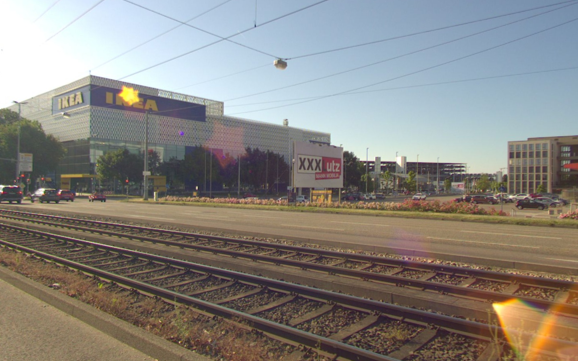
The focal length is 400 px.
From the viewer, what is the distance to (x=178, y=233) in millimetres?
12979

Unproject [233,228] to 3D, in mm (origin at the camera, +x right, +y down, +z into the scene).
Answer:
(-2106, 1760, 15080)

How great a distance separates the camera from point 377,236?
42.4 ft

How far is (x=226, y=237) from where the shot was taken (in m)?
11.6

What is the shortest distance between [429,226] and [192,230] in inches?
387

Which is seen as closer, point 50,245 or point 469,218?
point 50,245

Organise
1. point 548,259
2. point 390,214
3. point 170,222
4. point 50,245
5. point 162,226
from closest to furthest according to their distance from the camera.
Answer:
point 548,259 < point 50,245 < point 162,226 < point 170,222 < point 390,214

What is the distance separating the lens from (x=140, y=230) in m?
14.4

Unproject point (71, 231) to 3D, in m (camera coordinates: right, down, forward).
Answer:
(-8.27, 1.87, 14.78)

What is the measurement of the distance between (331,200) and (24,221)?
28595mm

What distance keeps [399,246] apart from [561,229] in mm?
10577

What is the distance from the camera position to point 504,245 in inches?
439

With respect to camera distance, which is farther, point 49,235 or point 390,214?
point 390,214

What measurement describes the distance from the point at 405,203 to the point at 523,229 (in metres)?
14.0

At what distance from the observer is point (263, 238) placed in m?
12.1

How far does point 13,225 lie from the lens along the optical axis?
16.5 meters

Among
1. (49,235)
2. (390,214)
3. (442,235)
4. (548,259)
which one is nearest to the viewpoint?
(548,259)

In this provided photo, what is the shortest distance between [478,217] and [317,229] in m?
11.5

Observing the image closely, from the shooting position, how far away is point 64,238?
11617mm

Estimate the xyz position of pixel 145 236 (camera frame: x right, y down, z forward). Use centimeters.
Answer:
(-485, 183, 1330)

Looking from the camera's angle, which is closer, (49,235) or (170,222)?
(49,235)

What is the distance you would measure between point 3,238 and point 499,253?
14671 mm

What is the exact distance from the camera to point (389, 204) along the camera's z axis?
101 feet
